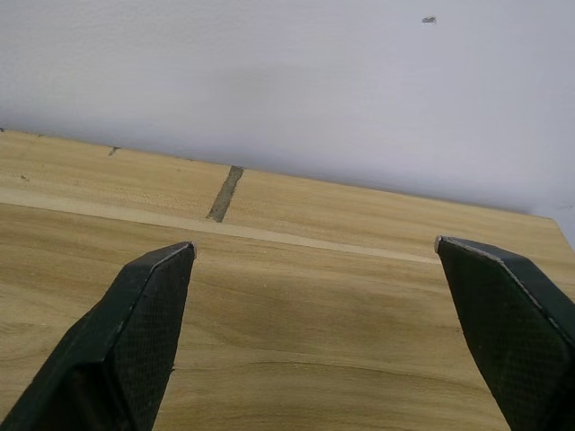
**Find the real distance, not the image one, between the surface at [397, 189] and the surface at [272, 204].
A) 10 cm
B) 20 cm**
A

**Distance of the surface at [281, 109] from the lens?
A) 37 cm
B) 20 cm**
B

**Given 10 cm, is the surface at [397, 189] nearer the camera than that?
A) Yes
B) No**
B

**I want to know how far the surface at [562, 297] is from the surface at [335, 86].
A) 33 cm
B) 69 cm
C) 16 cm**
C

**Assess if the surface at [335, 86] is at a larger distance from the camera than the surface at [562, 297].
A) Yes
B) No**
A

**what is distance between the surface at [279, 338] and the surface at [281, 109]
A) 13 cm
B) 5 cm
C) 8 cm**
A

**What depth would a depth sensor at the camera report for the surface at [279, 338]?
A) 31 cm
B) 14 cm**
B

